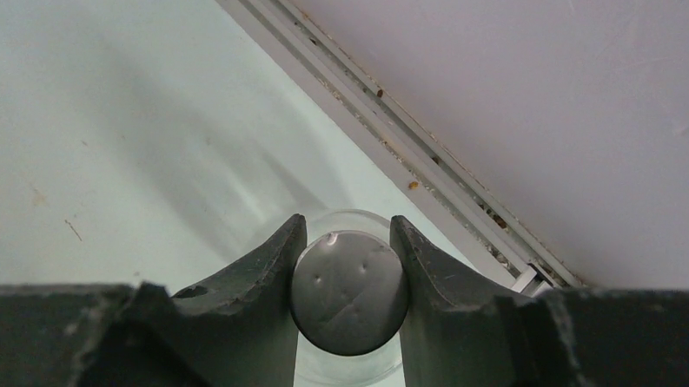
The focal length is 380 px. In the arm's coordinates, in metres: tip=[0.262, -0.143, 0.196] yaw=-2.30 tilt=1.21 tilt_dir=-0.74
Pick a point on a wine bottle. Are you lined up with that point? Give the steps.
Wine bottle: at (349, 293)
Where the gripper would land if it went straight down: (348, 269)
Gap right in the image ~ 0.000 m
Gap up in the image ~ -0.028 m
Image right, in the arm's axes = (cos(yaw), sin(yaw)) = (cos(-2.30), sin(-2.30)) = (-0.666, -0.746)
Image up, in the arm's axes = (-sin(yaw), cos(yaw)) = (0.746, -0.666)
Move = gap right * image right + gap up * image up = 0.000 * (-0.666, -0.746) + (-0.028) * (0.746, -0.666) = (-0.021, 0.019) m
New position = tip + move = (0.262, -0.143) + (-0.021, 0.019) = (0.241, -0.124) m
Length of the move = sqrt((-0.021)**2 + 0.019**2) = 0.028 m
Lined up (within 0.02 m)? 0.028 >= 0.02, so no
